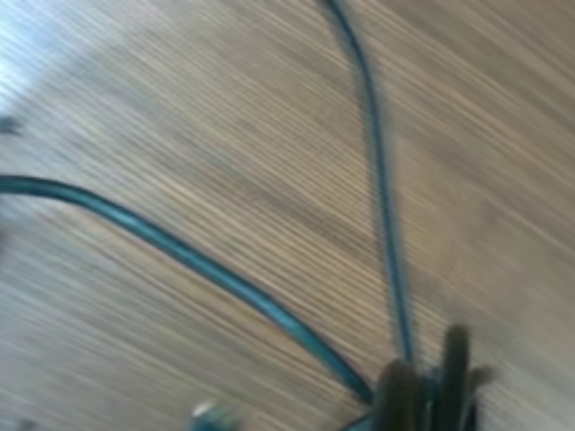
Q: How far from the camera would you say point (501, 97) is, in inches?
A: 10.8 inches.
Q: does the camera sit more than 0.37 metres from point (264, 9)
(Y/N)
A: N.
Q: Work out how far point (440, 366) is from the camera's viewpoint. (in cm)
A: 26.3 centimetres.
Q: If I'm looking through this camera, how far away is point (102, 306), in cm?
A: 24.5 centimetres.
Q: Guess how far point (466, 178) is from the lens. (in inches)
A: 10.6 inches.
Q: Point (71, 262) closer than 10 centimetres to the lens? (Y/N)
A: N.
